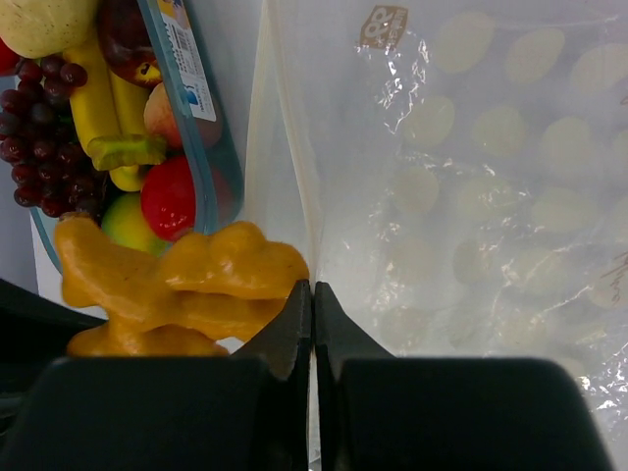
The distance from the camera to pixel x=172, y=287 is 0.142 m.
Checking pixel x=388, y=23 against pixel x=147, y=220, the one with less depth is pixel x=388, y=23.
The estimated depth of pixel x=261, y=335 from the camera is 0.092 m.
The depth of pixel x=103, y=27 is 0.308 m.
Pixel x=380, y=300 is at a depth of 0.327 m.
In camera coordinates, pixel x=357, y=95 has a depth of 0.303 m.
